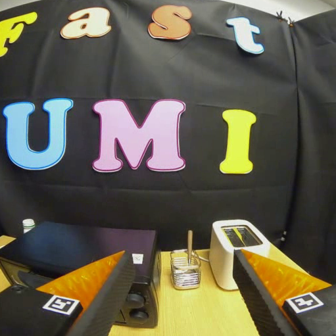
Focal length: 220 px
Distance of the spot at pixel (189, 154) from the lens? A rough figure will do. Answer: 0.86 metres.
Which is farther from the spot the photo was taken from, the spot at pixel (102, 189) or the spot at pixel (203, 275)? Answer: The spot at pixel (102, 189).
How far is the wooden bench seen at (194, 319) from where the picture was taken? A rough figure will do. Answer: 0.37 metres.
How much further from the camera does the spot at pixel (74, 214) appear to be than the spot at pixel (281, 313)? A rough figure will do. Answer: 0.75 metres.
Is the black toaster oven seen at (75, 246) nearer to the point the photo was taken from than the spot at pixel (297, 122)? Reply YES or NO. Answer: YES.
